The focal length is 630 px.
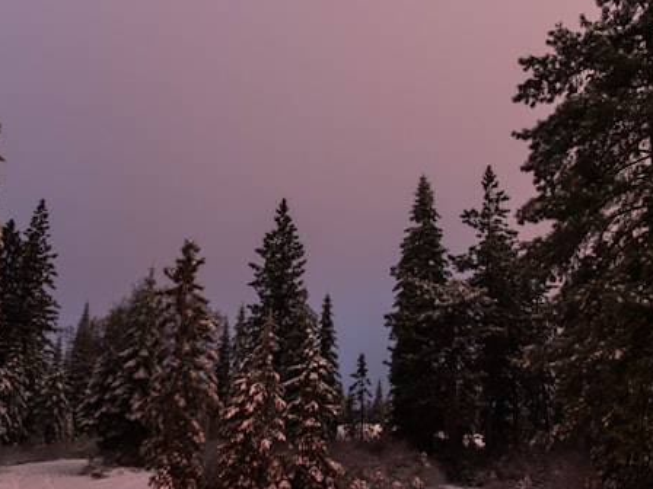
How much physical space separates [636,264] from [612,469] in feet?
18.4

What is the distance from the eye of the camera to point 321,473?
2243 cm

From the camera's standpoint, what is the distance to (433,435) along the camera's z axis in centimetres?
3625

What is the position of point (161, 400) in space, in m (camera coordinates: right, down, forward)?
(-6.01, 5.82, 22.62)

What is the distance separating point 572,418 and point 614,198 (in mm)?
5948

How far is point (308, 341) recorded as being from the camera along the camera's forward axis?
2487cm

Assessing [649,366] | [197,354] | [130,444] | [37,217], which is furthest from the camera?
[37,217]

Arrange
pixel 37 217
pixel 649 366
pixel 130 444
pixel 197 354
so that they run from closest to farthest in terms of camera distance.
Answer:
pixel 649 366 → pixel 197 354 → pixel 130 444 → pixel 37 217

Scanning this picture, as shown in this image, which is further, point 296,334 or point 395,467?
point 296,334

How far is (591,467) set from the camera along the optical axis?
20.4m

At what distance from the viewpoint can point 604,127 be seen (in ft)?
57.8

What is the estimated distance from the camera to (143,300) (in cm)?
3658

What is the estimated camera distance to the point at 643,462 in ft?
45.3

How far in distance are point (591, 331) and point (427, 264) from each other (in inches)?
977

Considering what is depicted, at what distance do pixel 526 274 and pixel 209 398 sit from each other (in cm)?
1215

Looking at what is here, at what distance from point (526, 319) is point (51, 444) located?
35.5 meters

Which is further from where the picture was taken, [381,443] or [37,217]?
[37,217]

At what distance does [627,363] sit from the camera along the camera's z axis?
49.7ft

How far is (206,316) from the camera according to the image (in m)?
24.0

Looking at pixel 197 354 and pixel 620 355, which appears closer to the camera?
pixel 620 355

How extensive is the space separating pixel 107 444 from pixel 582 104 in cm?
3075

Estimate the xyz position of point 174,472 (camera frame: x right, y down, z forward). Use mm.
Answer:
(-5443, 8274, 21896)

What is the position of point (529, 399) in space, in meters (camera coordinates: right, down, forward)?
(15.95, 12.22, 47.04)
